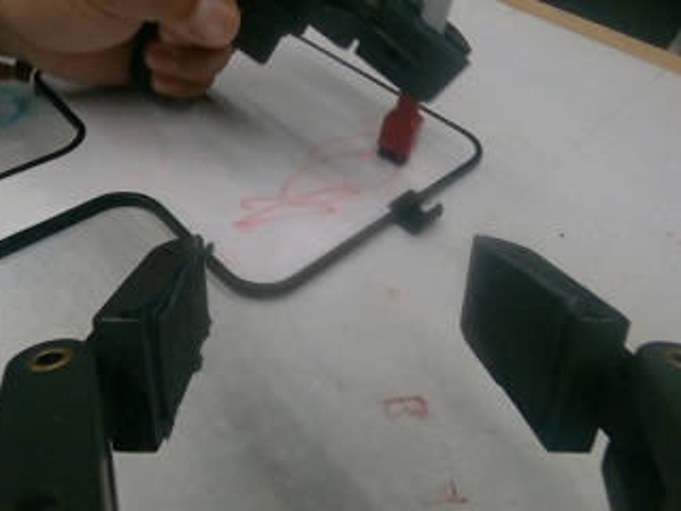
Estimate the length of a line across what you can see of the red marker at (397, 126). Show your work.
Actual size ≈ 1.8 cm
Edge pixels: (384, 120), (418, 137)
Size in the image = √((418 - 384)² + (137 - 120)²) = 38 px
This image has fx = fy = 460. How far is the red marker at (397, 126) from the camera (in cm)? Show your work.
Depth = focal length · actual size / size in the image = 460 · 1.8 / 38 = 21.8 cm
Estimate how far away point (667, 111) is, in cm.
29.5
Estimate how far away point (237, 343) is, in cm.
15.9
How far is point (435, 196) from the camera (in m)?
0.22
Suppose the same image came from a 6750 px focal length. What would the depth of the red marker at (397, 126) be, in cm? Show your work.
Depth = focal length · actual size / size in the image = 6750 · 1.8 / 38 = 319.7 cm
